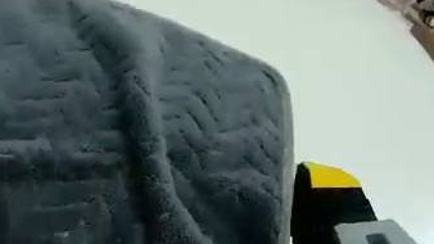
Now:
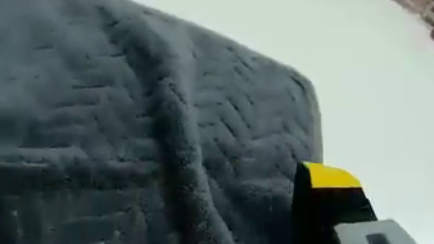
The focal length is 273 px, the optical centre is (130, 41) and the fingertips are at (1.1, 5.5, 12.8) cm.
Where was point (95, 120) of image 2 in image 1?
[61, 112]
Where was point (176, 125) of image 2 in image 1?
[139, 117]
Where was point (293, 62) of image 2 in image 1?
[266, 57]
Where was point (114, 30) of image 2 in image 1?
[82, 24]
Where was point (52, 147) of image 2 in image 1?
[18, 139]
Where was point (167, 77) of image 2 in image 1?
[132, 70]
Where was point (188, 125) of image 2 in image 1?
[151, 117]
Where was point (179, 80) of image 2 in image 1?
[144, 73]
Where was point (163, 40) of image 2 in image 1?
[130, 34]
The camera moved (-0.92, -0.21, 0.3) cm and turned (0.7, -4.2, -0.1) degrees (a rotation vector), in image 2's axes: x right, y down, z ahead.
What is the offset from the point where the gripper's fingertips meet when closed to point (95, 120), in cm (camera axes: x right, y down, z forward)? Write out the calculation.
In image 1: (61, 112)
Lens distortion: too large to triangulate
Estimated depth ≈ 15.9 cm
Right of the camera = (x - centre x) * depth / focal length = (95 - 130) * 15.9 / 273 = -2.0 cm
Down from the camera = (y - centre y) * depth / focal length = (120 - 41) * 15.9 / 273 = 4.6 cm
Offset = (right, down, depth) - fingertips = (-2.0, 4.6, 15.9) - (1.1, 5.5, 12.8) = (-3.1, -0.9, 3.1) cm
Between the fingers? no
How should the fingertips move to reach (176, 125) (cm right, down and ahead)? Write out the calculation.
In image 1: (139, 117)
Lens distortion: small
Corrected for the turn = (139, 117) rotated by (-0.7, 4.2, 0.1) degrees = (159, 121)
Disparity in x = 159 - 176 = -17 px
Pixels from centre = 159 - 130 = 29 px
Depth = (focal length * move right - pixels from centre * move ahead) / disparity = (273 * (-0.92) - 29 * 0.3) / (-17) = (-251.16 - 8.7) / (-17) = -259.86 / (-17) = 15.3 cm
Right of the camera ≈ 2.7 cm
Down from the camera ≈ 4.9 cm
Offset = (right, down, depth) - fingertips = (2.7, 4.9, 15.3) - (1.1, 5.5, 12.8) = (1.6, -0.6, 2.5) cm
Between the fingers? no
